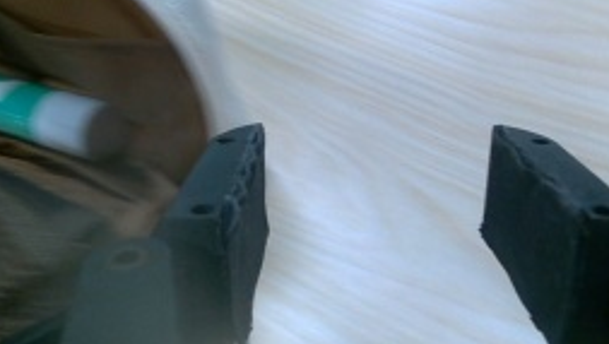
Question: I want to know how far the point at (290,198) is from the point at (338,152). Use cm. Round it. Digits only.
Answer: 3

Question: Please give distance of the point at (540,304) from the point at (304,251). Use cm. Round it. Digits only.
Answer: 12

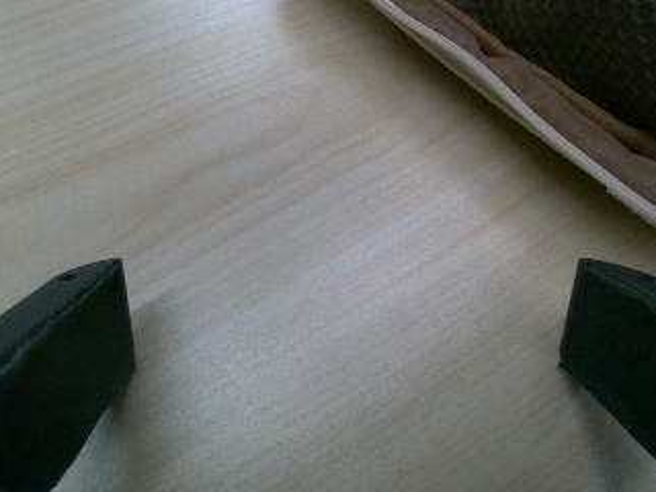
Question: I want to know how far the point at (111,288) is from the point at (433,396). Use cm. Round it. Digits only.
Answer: 7

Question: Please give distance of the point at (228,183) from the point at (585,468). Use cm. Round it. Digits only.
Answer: 11

